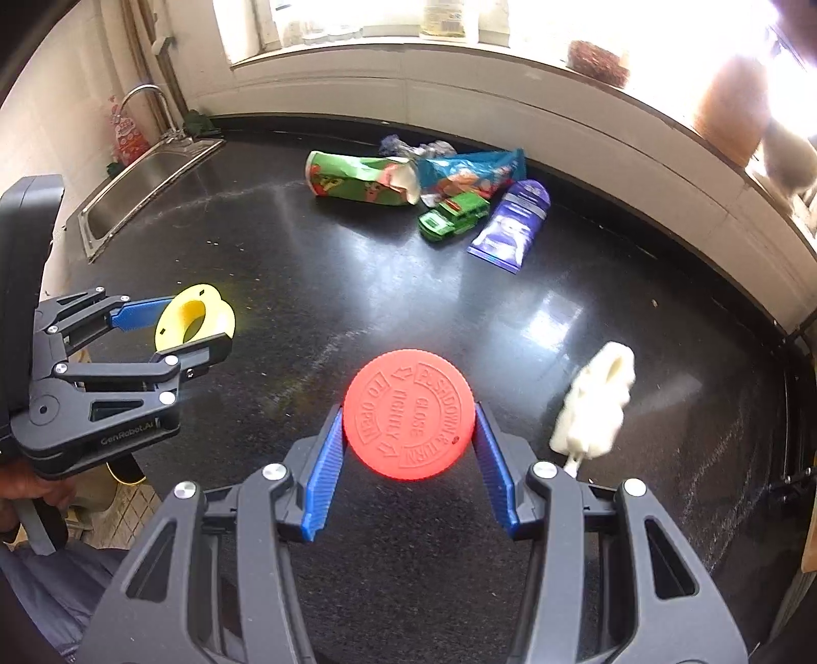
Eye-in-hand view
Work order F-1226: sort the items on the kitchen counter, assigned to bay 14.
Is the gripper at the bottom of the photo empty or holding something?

Holding something

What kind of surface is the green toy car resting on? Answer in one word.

Countertop

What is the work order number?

The work order number is F-1226.

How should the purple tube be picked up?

Grip it gently around the body so that its contents aren't squeezed out.

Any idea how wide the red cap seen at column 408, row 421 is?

The breadth of the red cap seen at column 408, row 421 is about 4.9 cm.

